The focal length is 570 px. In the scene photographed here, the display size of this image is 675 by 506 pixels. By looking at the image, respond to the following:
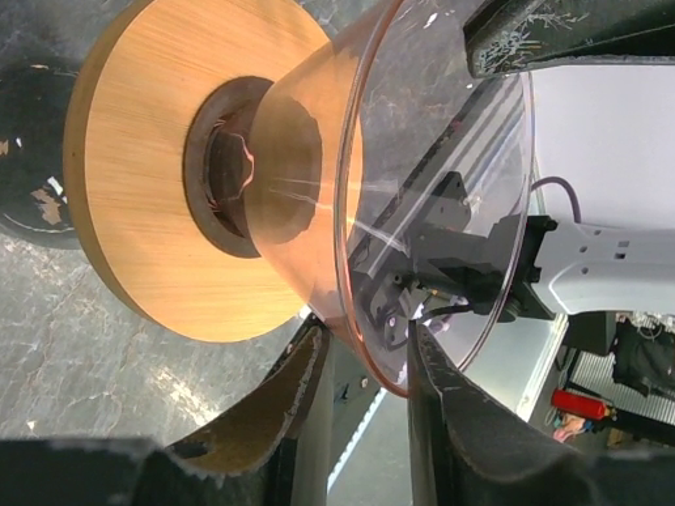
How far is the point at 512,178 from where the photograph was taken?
0.188 metres

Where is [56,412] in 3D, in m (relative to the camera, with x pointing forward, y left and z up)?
(0.305, 0.147, -0.084)

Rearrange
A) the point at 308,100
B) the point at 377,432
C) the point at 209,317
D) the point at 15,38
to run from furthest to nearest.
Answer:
1. the point at 377,432
2. the point at 15,38
3. the point at 209,317
4. the point at 308,100

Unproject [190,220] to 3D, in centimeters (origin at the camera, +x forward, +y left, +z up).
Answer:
(17.7, 4.5, 1.0)

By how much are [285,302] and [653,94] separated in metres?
0.594

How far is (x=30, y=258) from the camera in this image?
28.2 centimetres

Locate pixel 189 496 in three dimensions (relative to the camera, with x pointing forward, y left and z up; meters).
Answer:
(0.037, 0.010, -0.016)

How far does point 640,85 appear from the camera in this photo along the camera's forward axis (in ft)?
2.058

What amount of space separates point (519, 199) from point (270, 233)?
0.092m

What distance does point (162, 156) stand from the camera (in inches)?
6.53

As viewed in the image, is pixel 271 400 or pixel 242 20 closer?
pixel 271 400

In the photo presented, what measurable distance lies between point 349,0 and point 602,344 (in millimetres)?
3233

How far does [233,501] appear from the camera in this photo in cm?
4.4

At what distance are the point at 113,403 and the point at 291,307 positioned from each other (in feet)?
0.558

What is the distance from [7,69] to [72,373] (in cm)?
15.3

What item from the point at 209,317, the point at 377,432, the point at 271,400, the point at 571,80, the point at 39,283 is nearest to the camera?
the point at 271,400

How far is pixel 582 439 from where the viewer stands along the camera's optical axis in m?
4.102

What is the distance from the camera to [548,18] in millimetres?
153

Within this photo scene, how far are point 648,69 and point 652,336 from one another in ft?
12.009

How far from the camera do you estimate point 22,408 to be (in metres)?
0.291

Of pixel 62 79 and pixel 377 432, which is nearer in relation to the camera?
pixel 62 79

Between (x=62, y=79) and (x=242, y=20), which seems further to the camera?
(x=62, y=79)

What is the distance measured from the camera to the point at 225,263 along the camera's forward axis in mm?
191
